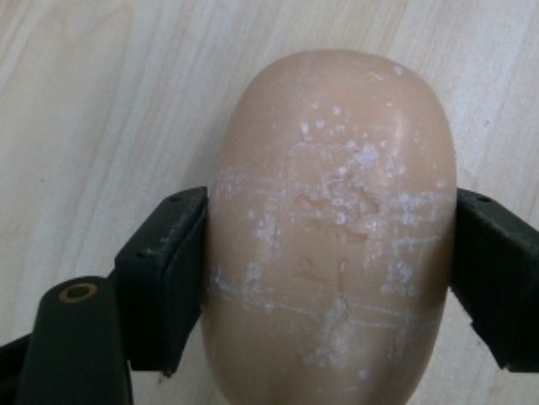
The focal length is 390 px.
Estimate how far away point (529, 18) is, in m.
0.133
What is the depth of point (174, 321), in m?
0.071
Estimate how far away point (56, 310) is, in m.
0.061
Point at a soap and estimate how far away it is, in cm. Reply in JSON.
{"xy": [333, 194], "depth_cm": 7.4}
